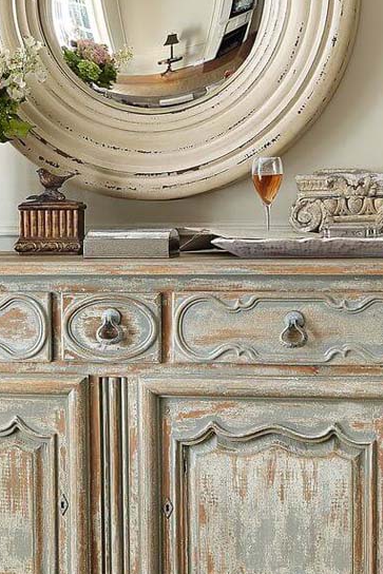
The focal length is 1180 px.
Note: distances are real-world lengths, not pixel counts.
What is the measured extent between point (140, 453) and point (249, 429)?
0.76 feet

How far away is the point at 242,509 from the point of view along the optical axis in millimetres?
2420

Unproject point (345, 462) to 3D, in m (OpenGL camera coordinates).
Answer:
(0.31, -0.36, -2.39)

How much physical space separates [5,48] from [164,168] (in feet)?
1.62

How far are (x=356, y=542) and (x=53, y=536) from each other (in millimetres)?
636

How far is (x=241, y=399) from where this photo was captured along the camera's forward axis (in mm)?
2409

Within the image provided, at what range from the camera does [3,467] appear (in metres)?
2.49

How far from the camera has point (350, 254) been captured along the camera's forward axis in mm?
2451

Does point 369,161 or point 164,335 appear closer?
point 164,335

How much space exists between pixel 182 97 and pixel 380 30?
0.49 metres

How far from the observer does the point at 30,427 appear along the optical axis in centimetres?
247

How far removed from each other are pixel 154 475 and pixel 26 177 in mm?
938

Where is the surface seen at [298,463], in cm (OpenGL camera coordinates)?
(22, -36, -240)

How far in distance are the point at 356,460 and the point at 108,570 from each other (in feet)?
1.87

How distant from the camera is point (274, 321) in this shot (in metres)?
2.39

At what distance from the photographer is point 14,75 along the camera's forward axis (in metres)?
2.72

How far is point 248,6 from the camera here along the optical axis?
287cm

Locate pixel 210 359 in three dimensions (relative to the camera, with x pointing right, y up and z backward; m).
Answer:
(0.04, -0.15, -2.41)

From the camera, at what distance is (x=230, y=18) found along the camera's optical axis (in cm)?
288

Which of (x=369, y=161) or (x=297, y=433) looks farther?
(x=369, y=161)

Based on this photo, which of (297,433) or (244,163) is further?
(244,163)
